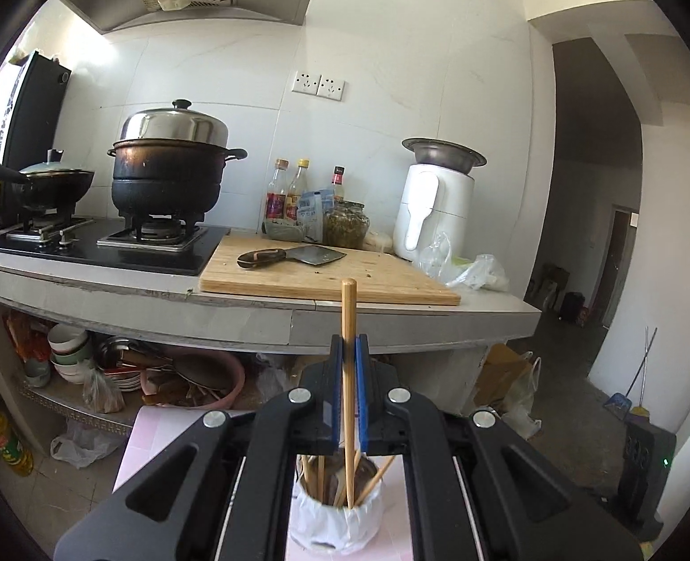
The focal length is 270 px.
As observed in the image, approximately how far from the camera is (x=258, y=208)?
84.3 centimetres

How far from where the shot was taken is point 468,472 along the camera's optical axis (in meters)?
0.055

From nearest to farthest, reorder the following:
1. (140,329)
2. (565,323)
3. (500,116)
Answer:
1. (140,329)
2. (500,116)
3. (565,323)

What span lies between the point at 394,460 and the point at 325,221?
60.8 centimetres

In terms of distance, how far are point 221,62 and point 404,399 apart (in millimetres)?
1046

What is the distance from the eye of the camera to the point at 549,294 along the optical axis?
3.523m

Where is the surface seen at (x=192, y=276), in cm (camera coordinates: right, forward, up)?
(-23.4, 37.4, 0.6)

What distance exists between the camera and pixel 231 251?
19.00 inches

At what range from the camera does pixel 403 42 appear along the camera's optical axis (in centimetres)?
75.8

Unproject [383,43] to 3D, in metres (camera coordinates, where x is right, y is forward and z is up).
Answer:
(0.142, 0.744, 0.903)

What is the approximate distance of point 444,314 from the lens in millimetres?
455

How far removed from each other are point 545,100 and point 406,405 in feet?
6.007

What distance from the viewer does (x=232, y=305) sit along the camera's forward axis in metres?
0.346

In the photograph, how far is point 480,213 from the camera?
1091mm

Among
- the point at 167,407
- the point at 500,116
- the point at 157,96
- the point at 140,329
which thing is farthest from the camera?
the point at 500,116

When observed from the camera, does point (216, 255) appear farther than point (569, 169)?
No

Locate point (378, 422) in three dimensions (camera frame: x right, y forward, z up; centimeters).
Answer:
(0.9, 7.0, -4.1)

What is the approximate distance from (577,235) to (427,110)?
4260 mm

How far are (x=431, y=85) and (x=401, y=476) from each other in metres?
1.250

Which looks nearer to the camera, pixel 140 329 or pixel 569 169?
pixel 140 329

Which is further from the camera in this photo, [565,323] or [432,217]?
[565,323]

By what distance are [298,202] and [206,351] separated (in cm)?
50.7

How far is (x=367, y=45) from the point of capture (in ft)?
2.411
